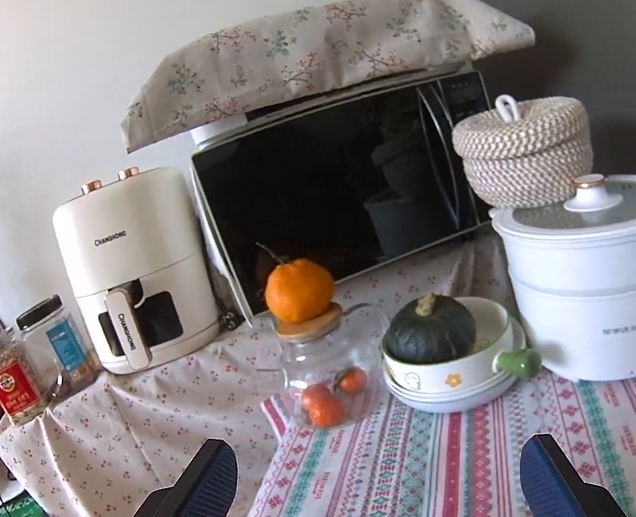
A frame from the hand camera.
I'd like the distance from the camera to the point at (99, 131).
85.1cm.
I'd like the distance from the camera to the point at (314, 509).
39.8cm.
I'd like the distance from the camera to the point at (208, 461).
9.3cm.
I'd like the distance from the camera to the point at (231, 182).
59.9cm.
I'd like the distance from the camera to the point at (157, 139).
51.8cm.
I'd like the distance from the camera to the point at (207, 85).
54.2cm.
